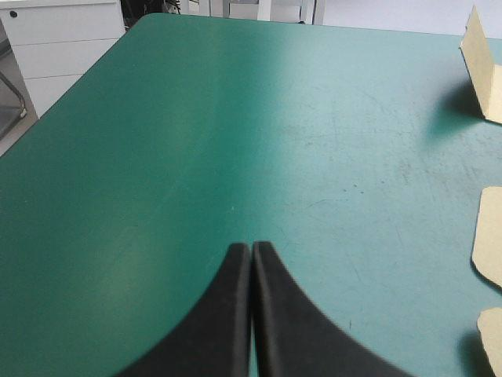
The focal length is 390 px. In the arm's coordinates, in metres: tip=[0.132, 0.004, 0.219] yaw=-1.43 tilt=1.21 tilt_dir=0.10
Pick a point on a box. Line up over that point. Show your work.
Box: pixel (491, 235)
Spot straight below the gripper: below the picture
Error right in the picture ≈ 0.220 m
Error up in the picture ≈ 0.137 m
Picture right, in the arm's axes = (cos(yaw), sin(yaw)) = (cos(-1.43), sin(-1.43)) = (0.140, -0.990)
Picture up, in the arm's axes = (-sin(yaw), cos(yaw)) = (0.990, 0.140)
Move = error right × picture right + error up × picture up = 0.220 × (0.140, -0.990) + 0.137 × (0.990, 0.140) = (0.166, -0.199) m
New position = tip + move = (0.132, 0.004) + (0.166, -0.199) = (0.298, -0.195) m
Distance to move = √(0.166² + (-0.199)²) = 0.259 m
Lined up before moving (within 0.02 m)? 0.259 ≥ 0.02, so no
